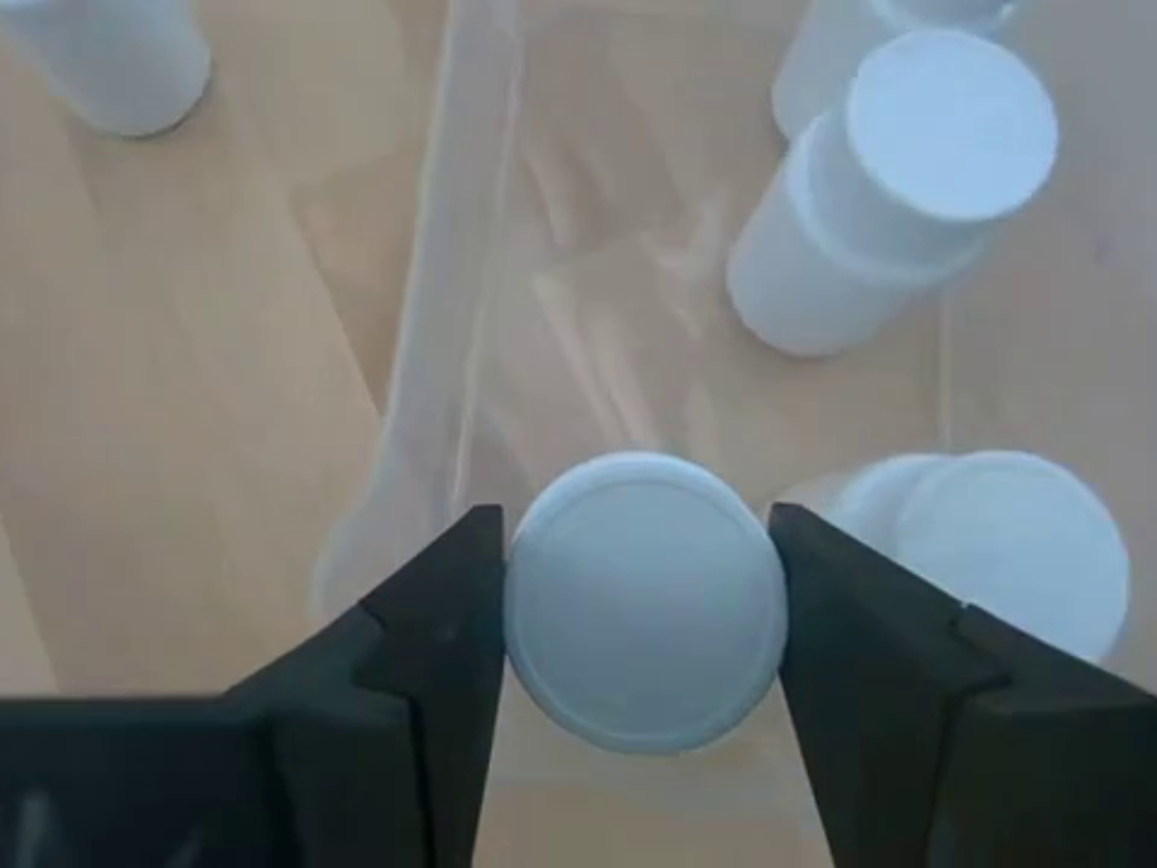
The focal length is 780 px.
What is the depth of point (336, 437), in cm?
19.2
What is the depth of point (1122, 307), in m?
0.20
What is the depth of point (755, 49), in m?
0.21
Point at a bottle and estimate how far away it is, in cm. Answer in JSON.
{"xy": [119, 51], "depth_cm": 17.8}
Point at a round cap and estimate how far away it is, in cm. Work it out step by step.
Pixel: (642, 562)
Endpoints: (645, 454), (645, 753)
Apparent size = 753 − 454 = 299 px
Physical size ≈ 3.7 cm
Distance = focal length × physical size ÷ apparent size = 780 × 3.7 ÷ 299 = 9.7 cm
